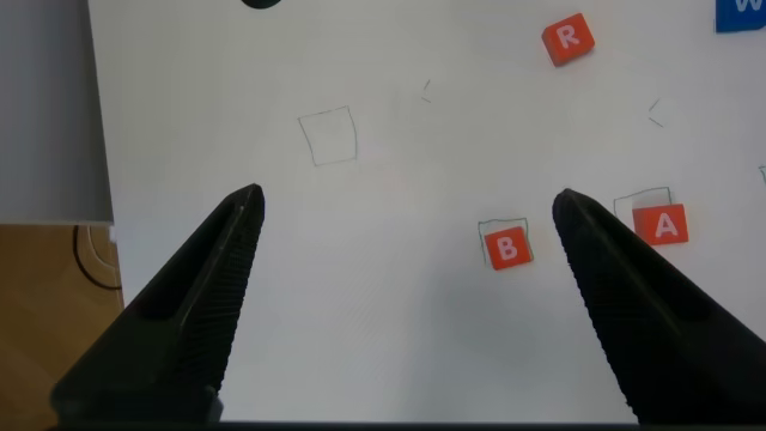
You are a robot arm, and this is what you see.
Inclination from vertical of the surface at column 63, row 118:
3 degrees
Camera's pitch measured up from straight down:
10 degrees
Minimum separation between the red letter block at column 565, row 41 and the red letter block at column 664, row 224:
12.9 cm
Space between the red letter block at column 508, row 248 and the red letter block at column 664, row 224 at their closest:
8.3 cm
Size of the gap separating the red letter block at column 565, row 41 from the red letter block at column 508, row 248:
13.6 cm
